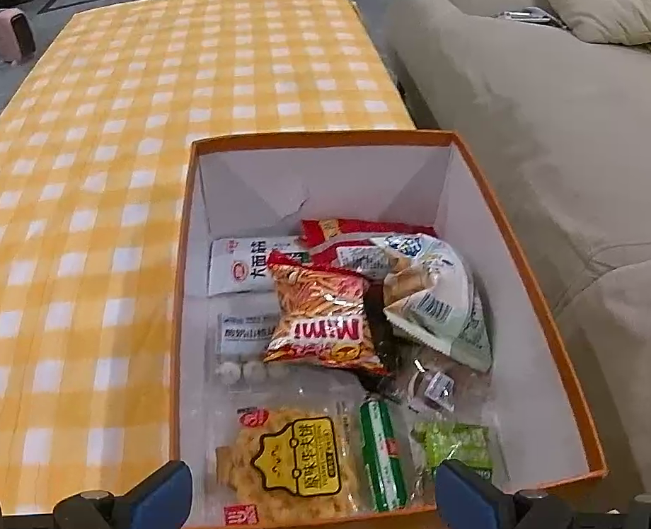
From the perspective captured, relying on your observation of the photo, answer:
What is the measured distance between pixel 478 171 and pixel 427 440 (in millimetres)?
201

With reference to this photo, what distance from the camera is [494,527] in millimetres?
90

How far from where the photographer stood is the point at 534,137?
0.707m

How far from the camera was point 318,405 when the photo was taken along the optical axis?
34.6cm

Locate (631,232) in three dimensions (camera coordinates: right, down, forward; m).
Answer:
(0.364, -0.050, 0.555)

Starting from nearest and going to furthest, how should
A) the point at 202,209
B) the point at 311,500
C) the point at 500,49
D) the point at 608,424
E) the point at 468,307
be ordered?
the point at 311,500
the point at 468,307
the point at 202,209
the point at 608,424
the point at 500,49

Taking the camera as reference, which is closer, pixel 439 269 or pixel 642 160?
pixel 439 269

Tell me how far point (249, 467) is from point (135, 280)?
0.721 ft

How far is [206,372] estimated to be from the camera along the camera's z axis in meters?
0.364

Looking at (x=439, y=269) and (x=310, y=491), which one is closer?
(x=310, y=491)

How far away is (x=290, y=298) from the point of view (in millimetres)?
361

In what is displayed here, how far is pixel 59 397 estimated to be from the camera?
1.192ft

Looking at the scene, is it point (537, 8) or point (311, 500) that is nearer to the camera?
point (311, 500)

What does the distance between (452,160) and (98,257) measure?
0.331 meters

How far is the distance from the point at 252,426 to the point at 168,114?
47.0 cm

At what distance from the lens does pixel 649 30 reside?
36.19 inches

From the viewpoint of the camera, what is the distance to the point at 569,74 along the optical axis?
815mm

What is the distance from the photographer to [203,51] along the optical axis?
2.600 ft

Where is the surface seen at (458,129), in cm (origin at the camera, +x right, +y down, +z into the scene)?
(23.4, -24.4, 89.5)

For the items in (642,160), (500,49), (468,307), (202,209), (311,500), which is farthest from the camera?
(500,49)

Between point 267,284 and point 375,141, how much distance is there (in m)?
0.146

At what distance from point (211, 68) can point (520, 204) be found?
486 millimetres

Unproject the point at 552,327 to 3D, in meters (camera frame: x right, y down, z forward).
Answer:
(0.132, 0.033, 0.284)
